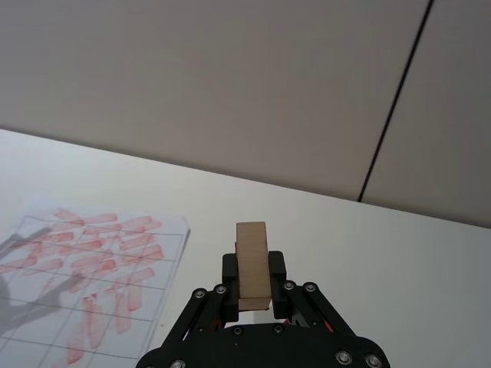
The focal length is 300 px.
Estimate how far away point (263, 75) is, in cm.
36.5
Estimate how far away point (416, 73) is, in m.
0.324
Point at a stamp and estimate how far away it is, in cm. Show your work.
Pixel: (251, 250)
Edge pixels: (250, 221), (255, 309)
Size in the image = √((255 - 250)² + (309 - 221)²) = 88 px
Physical size ≈ 4.8 cm
Depth = focal length × physical size / size in the image = 300 × 4.8 / 88 = 16.4 cm
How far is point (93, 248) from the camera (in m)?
0.322
